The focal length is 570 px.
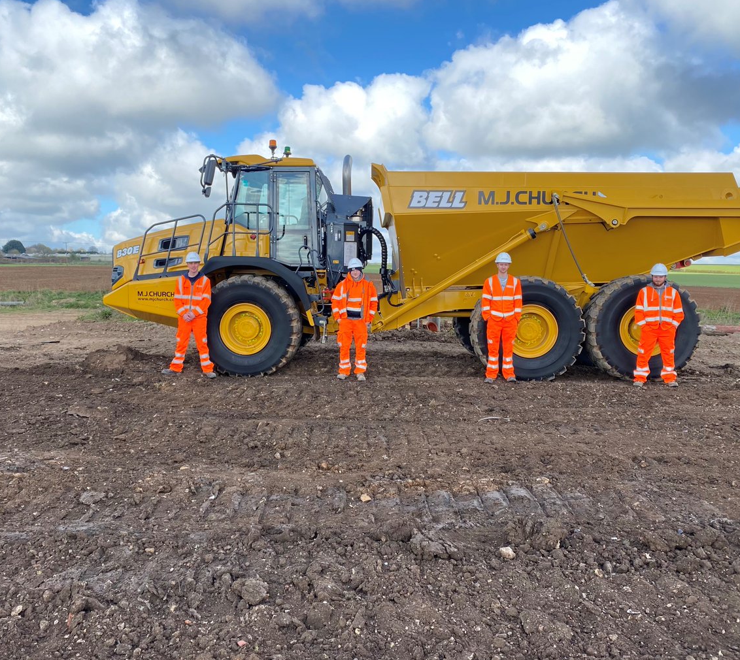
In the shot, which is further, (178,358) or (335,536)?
(178,358)

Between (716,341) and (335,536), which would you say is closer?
(335,536)

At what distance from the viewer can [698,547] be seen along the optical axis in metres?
3.18

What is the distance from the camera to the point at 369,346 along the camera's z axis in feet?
33.2

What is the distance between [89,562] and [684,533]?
11.0ft

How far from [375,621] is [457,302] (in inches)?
215

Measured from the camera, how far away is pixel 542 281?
7220 mm

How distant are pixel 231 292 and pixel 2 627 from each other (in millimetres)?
5129

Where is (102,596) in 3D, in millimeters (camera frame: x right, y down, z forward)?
(-1275, 1272, 2720)

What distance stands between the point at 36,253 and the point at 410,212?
249 ft

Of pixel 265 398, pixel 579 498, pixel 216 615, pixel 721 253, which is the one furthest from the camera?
pixel 721 253

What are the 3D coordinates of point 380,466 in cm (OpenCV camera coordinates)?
(8, 106, 440)

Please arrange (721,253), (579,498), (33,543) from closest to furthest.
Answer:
(33,543)
(579,498)
(721,253)

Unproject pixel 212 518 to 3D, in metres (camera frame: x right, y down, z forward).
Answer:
(-0.98, 1.17, 3.53)

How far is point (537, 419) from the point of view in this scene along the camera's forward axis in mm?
5643

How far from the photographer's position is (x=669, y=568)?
299 cm

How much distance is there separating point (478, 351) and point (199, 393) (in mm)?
3458

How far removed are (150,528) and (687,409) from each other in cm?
535

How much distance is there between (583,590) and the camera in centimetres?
280

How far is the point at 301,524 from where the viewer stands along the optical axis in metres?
3.43

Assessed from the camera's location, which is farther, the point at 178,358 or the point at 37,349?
the point at 37,349

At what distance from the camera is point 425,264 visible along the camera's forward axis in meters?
7.67

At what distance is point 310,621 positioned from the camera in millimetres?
2568
